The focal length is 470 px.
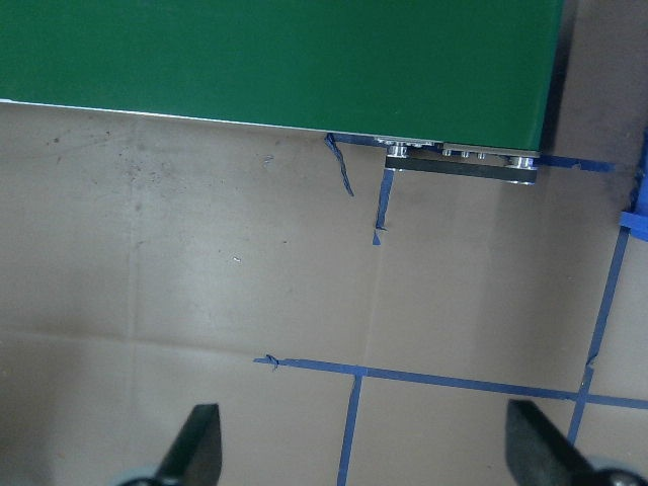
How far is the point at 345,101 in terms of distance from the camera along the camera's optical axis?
1.243 feet

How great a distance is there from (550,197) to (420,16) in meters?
0.216

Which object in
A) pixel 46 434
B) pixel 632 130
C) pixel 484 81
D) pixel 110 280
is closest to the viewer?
pixel 484 81

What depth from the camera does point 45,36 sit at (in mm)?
379

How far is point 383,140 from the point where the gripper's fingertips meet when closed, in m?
0.268

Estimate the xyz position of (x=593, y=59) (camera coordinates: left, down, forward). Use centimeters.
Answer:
(-24.6, -16.9, 43.0)

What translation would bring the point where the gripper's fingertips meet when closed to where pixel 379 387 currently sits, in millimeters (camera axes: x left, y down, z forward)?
(-45, 96, 343)

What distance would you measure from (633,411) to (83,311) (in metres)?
0.594

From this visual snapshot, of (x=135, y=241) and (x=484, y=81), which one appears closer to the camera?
(x=484, y=81)

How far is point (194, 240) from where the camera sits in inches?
18.86

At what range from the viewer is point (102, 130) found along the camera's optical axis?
46.0 centimetres

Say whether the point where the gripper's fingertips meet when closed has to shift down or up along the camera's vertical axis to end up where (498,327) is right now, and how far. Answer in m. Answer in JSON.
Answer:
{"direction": "down", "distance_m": 0.029}

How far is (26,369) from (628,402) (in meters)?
0.650

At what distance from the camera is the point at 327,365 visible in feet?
1.642

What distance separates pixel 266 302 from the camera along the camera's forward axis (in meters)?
0.489

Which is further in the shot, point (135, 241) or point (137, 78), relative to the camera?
point (135, 241)

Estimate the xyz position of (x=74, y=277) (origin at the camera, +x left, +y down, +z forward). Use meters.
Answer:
(0.263, 0.037, 0.492)

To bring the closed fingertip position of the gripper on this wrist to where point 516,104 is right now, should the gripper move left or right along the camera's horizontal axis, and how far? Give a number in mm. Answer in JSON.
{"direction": "right", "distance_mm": 141}

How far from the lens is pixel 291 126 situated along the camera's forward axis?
1.256 feet

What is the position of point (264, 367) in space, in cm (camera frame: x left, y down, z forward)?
(6.6, 13.3, 50.4)

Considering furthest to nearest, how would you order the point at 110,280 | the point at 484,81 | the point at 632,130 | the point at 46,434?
the point at 46,434 > the point at 110,280 > the point at 632,130 > the point at 484,81

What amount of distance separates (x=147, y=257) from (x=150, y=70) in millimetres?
192

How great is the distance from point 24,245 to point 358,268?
34.7 centimetres

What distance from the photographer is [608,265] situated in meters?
0.467

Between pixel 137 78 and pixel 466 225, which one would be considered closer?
pixel 137 78

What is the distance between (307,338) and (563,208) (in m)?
0.287

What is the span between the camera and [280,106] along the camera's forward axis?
1.249 ft
